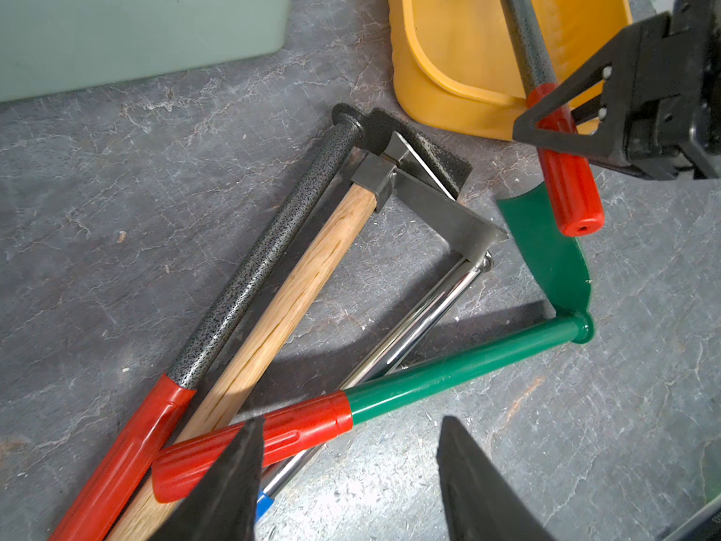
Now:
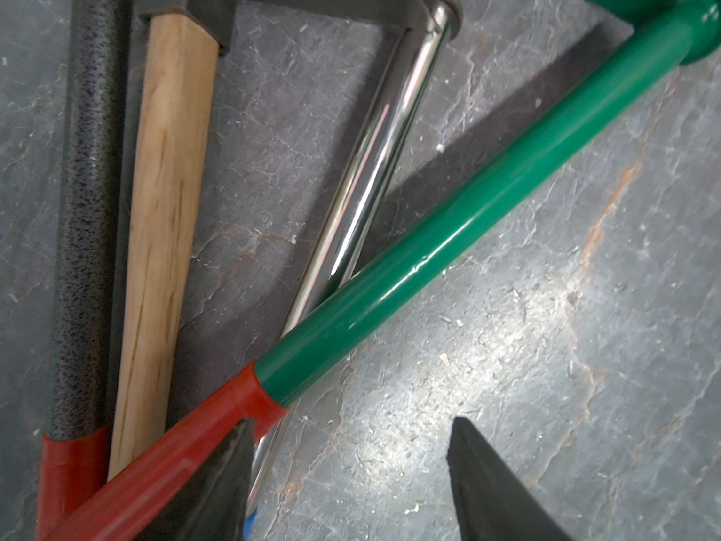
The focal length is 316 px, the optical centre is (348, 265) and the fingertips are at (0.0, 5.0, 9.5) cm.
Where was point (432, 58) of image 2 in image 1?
[473, 279]
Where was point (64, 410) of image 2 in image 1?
[193, 366]
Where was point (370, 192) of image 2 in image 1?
[423, 326]
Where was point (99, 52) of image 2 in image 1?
[320, 182]
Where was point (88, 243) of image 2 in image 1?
[264, 272]
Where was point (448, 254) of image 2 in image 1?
[454, 381]
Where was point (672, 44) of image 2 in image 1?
[569, 331]
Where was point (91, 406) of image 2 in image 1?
[205, 371]
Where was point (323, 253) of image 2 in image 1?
[388, 347]
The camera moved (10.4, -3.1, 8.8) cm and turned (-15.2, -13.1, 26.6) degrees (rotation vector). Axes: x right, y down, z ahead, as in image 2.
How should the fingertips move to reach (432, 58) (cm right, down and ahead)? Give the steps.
Same point in image 1: (473, 279)
Lens distortion: small
Without the rotation = (473, 279) rotated by (15.2, 13.1, -26.6) degrees = (544, 105)
Shift in x = 544 − 432 = 112 px
Pixels from centre = 544 − 348 = 196 px
Depth = (focal length × move right − pixels from centre × move ahead) / shift = (316 × 10.4 − 196 × 8.8) / 112 = (3286.4 − 1724.8) / 112 = 1561.6 / 112 = 13.9 cm
Right of the camera ≈ 3.7 cm
Down from the camera ≈ -8.5 cm
From the fingertips = (right, down, depth) − fingertips = (3.7, -8.5, 13.9) − (0.0, 5.0, 9.5) = (3.7, -13.5, 4.4) cm
Between the fingers? no
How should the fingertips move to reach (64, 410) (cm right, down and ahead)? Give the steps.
Same point in image 1: (193, 366)
Lens distortion: small
Without the rotation = (193, 366) rotated by (15.2, 13.1, -26.6) degrees = (314, 313)
Shift in x = 314 − 64 = 250 px
Pixels from centre = 314 − 348 = -34 px
Depth = (focal length × move right − pixels from centre × move ahead) / shift = (316 × 10.4 − (-34) × 8.8) / 250 = (3286.4 − (-299.2)) / 250 = 3585.6 / 250 = 14.3 cm
Right of the camera ≈ -12.9 cm
Down from the camera ≈ 6.2 cm
From the fingertips = (right, down, depth) − fingertips = (-12.9, 6.2, 14.3) − (0.0, 5.0, 9.5) = (-12.9, 1.2, 4.8) cm
Between the fingers? no
